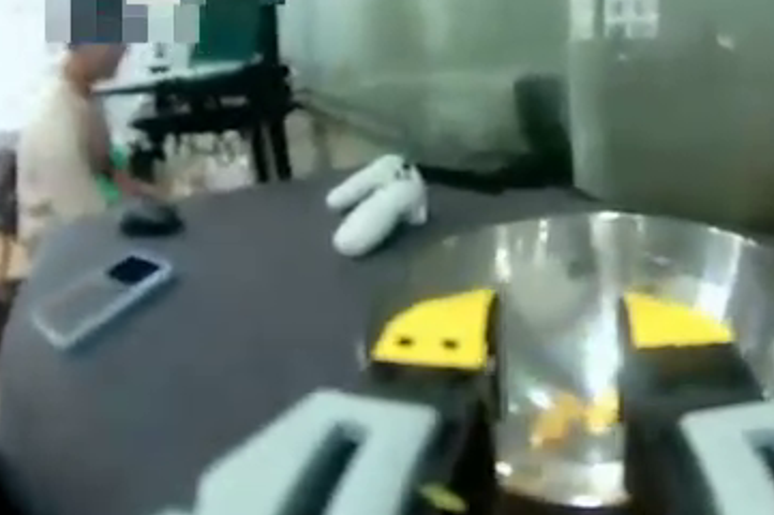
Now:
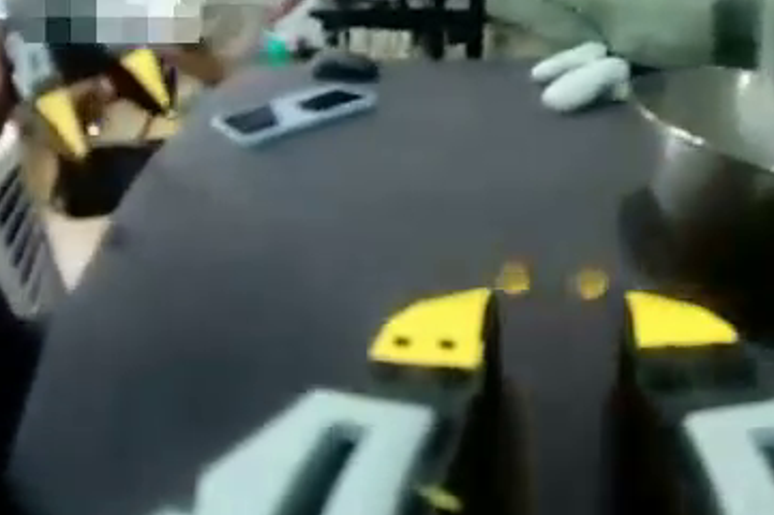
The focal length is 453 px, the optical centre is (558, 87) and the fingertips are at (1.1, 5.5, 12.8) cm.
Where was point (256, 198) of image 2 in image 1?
[82, 410]
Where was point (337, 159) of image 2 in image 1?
[150, 344]
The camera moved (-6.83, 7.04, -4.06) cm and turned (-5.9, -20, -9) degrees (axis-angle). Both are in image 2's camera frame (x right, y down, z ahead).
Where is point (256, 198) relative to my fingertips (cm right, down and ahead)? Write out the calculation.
In image 1: (82, 410)
Lens distortion: too large to triangulate
Depth by eye ≈ 24.2 cm
Right of the camera ≈ -19.8 cm
Down from the camera ≈ 7.3 cm
From the fingertips = (right, down, depth) - fingertips = (-19.8, 7.3, 24.2) - (1.1, 5.5, 12.8) = (-20.9, 1.8, 11.4) cm
Is that point where the fingertips would close? no
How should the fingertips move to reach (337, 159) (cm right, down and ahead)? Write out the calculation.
In image 1: (150, 344)
Lens distortion: too large to triangulate
Depth by eye ≈ 31.6 cm
Right of the camera ≈ -17.0 cm
Down from the camera ≈ 5.6 cm
From the fingertips = (right, down, depth) - fingertips = (-17.0, 5.6, 31.6) - (1.1, 5.5, 12.8) = (-18.1, 0.1, 18.8) cm
Is that point where the fingertips would close? no
